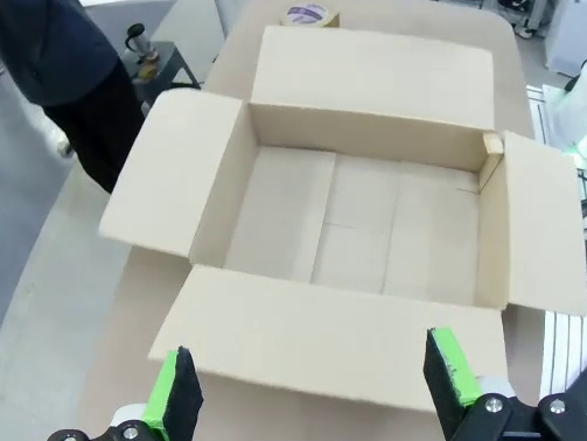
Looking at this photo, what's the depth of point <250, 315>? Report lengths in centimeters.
Approximately 40.7 centimeters.
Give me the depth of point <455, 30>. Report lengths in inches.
Approximately 30.1 inches.
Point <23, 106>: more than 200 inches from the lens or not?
No.
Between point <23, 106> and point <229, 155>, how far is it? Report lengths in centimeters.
Approximately 226.0 centimeters.
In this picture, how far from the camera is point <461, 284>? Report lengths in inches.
Approximately 20.6 inches.
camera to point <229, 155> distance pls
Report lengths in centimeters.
Approximately 54.5 centimeters.
